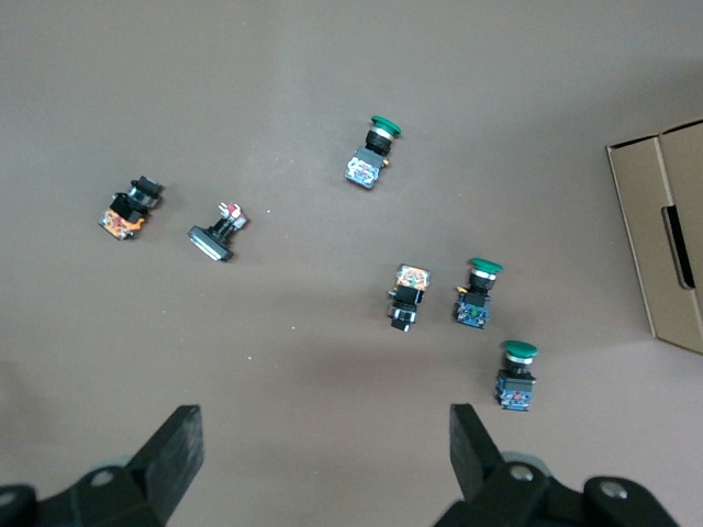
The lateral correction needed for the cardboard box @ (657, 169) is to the right.
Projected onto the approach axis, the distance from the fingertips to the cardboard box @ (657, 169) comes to 0.271 meters.
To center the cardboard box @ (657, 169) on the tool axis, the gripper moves 0.317 meters to the right and 0.125 meters up.
